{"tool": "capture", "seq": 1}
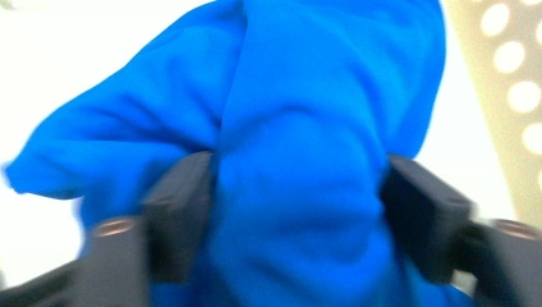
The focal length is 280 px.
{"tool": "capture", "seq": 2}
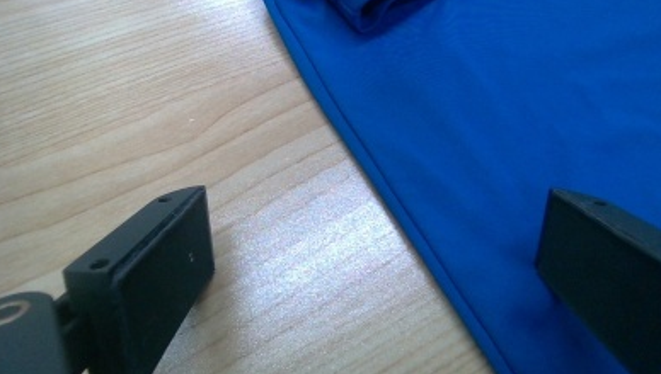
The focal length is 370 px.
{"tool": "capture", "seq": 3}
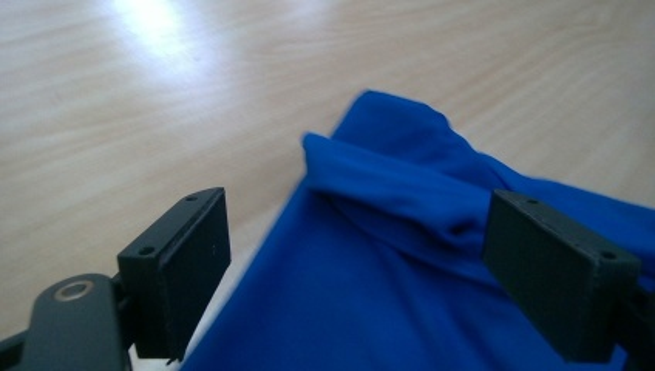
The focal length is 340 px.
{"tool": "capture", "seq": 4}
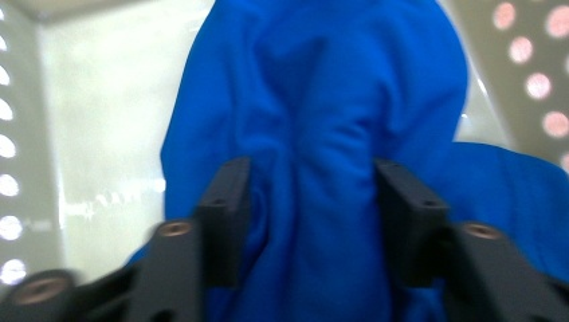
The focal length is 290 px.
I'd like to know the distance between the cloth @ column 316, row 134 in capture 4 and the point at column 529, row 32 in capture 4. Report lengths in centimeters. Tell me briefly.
That's roughly 8.5 cm.
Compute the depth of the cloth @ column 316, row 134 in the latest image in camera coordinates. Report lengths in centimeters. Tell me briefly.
9.7 cm or so.
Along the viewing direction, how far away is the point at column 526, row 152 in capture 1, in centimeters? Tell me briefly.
9.5 cm, roughly.
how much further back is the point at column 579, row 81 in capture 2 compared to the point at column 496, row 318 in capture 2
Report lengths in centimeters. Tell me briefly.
That's about 3.4 cm.
